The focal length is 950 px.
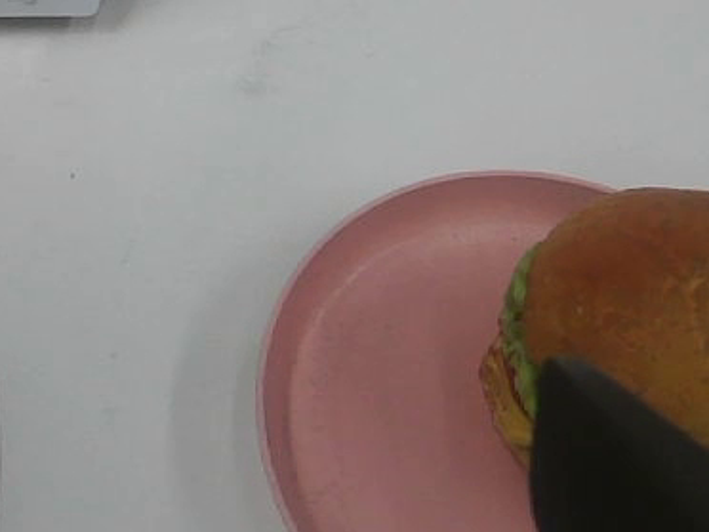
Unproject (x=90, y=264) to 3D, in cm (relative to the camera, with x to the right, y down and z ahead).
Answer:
(-11.9, 0.0, 42.4)

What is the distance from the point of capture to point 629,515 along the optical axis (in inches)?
4.00

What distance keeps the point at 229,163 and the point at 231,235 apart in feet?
0.148

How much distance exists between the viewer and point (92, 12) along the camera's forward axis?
1.637 ft

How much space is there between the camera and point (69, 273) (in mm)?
421

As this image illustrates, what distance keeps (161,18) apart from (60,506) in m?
0.284

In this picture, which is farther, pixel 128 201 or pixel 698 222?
pixel 128 201

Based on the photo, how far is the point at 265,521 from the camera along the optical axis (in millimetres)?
360

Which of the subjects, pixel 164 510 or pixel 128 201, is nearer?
pixel 164 510

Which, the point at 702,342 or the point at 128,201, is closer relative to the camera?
the point at 702,342

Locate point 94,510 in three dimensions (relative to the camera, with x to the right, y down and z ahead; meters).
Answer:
(-0.097, 0.091, 0.360)

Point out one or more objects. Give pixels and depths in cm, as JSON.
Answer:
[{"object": "pink plate", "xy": [391, 384], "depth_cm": 38.9}, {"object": "round golden-brown burger", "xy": [692, 332], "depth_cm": 29.1}]

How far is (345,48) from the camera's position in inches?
20.14

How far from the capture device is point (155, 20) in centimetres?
52.4

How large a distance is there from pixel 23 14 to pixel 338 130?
7.35 inches

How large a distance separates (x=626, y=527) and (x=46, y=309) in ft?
1.139

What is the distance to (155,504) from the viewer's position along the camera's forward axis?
362mm

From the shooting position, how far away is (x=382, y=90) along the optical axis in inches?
19.42
